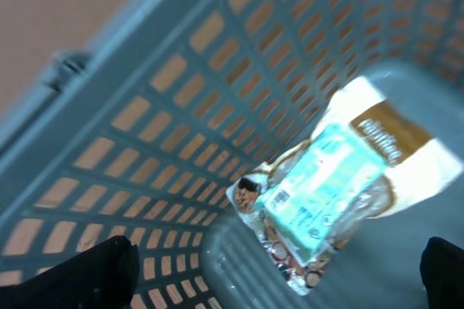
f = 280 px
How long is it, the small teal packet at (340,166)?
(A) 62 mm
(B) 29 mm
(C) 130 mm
(C) 130 mm
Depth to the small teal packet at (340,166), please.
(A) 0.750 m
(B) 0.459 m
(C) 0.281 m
(C) 0.281 m
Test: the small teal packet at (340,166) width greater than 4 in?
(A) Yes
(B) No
(B) No
